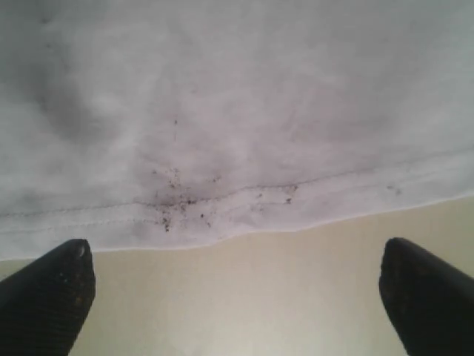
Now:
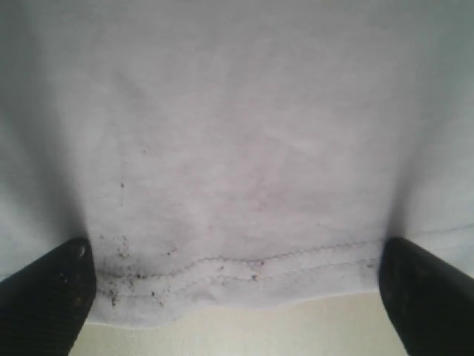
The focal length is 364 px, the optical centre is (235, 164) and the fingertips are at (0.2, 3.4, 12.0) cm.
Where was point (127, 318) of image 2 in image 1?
[180, 240]
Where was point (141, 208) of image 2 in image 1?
[190, 142]
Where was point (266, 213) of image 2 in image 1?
[298, 143]
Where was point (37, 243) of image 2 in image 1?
[100, 179]
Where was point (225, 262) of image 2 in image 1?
[263, 190]
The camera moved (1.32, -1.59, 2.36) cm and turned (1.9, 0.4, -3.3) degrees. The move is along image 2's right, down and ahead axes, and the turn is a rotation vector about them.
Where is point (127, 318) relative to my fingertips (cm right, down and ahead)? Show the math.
Same point in image 1: (180, 240)
Lens distortion: small
With the camera's turn undone = (180, 240) rotated by (-1.9, -0.4, 3.3) degrees = (172, 249)
Parallax in y = 249 - 318 = -69 px
Pixels from centre = 249 - 164 = 85 px
Depth = (focal length * move down - pixels from centre * move ahead) / parallax = (364 * (-1.59) - 85 * 2.36) / (-69) = (-578.76 - 200.6) / (-69) = -779.36 / (-69) = 11.3 cm
Right of the camera = (x - centre x) * depth / focal length = (127 - 235) * 11.3 / 364 = -3.4 cm
Down from the camera = (y - centre y) * depth / focal length = (318 - 164) * 11.3 / 364 = 4.8 cm
Offset = (right, down, depth) - fingertips = (-3.4, 4.8, 11.3) - (0.2, 3.4, 12.0) = (-3.6, 1.4, -0.7) cm
Would the fingertips close on that exact spot? maybe
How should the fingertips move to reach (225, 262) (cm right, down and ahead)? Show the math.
Same point in image 1: (263, 190)
Lens distortion: small
With the camera's turn undone = (263, 190) rotated by (-1.9, -0.4, 3.3) degrees = (259, 204)
Parallax in y = 204 - 262 = -58 px
Pixels from centre = 204 - 164 = 40 px
Depth = (focal length * move down - pixels from centre * move ahead) / parallax = (364 * (-1.59) - 40 * 2.36) / (-58) = (-578.76 - 94.4) / (-58) = -673.16 / (-58) = 11.6 cm
Right of the camera = (x - centre x) * depth / focal length = (225 - 235) * 11.6 / 364 = -0.3 cm
Down from the camera = (y - centre y) * depth / focal length = (262 - 164) * 11.6 / 364 = 3.1 cm
Offset = (right, down, depth) - fingertips = (-0.3, 3.1, 11.6) - (0.2, 3.4, 12.0) = (-0.5, -0.3, -0.4) cm
Would the fingertips close on that exact spot? yes
